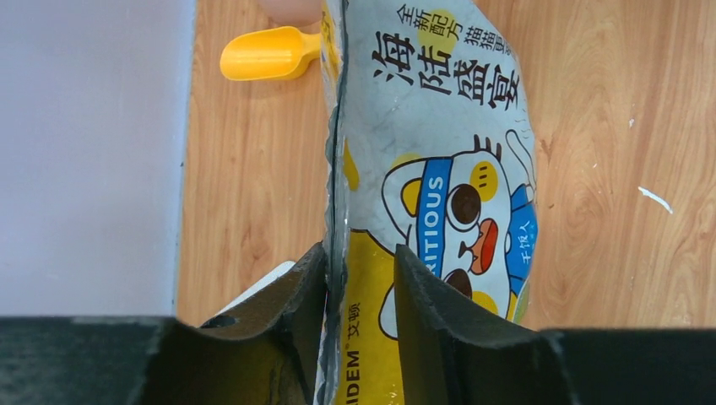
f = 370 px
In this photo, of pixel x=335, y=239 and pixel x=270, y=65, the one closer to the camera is pixel x=335, y=239.
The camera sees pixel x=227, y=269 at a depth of 53.4 centimeters.
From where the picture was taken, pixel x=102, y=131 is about 47.4 centimeters away.
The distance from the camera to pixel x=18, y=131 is 40.0 centimeters.
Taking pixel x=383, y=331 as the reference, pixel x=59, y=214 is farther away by 27.4 centimeters.
